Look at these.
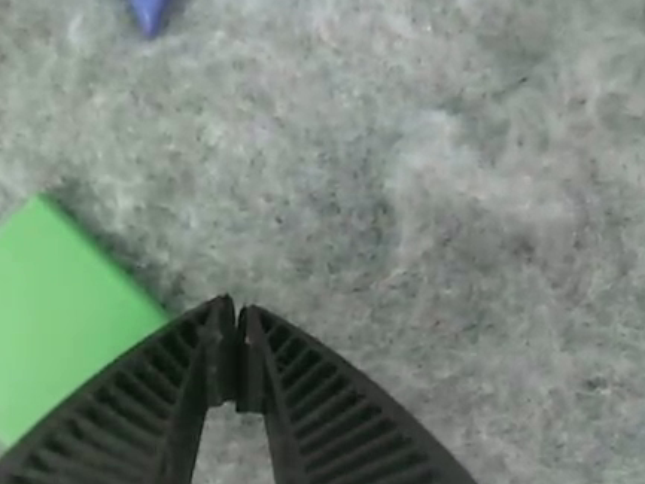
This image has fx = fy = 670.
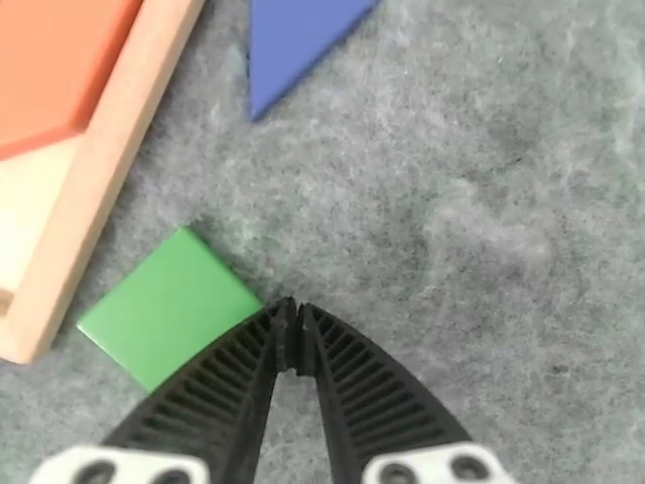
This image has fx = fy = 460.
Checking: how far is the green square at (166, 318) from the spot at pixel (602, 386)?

12.8 cm.

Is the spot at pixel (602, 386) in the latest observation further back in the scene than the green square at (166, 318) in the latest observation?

Yes.

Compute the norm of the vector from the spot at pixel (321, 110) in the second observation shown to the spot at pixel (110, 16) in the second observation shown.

5.6 cm.

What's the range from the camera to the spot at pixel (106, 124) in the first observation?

12.1 cm.

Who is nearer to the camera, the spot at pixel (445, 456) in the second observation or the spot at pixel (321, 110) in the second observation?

The spot at pixel (445, 456) in the second observation.

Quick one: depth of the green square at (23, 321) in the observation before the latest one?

11.1 cm.

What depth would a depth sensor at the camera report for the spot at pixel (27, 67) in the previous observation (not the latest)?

11.7 cm.

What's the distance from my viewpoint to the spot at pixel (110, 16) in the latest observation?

10.9 cm.

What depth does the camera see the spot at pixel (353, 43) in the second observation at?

12.5 cm.

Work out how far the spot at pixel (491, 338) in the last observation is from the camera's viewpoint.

13.4 cm.

